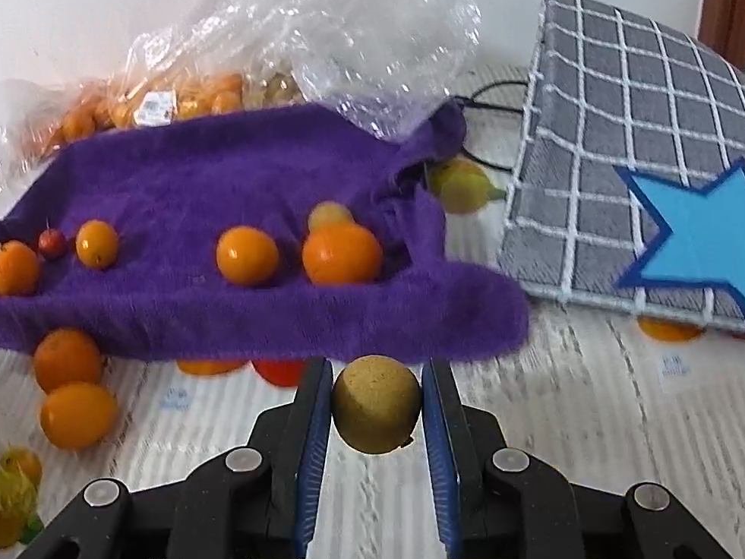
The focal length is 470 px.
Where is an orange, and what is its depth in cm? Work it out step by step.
Location: (247, 254)
Edges: (216, 256), (279, 256)
Size in the image = 279 - 216 = 63 px
Actual size: about 3.5 cm
Distance = focal length * actual size / size in the image = 470 * 3.5 / 63 = 26.1 cm
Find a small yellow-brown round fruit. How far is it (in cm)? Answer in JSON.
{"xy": [377, 395], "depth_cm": 10.7}
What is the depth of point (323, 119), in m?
0.353
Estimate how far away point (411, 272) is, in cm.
20.6
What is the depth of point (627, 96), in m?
0.310
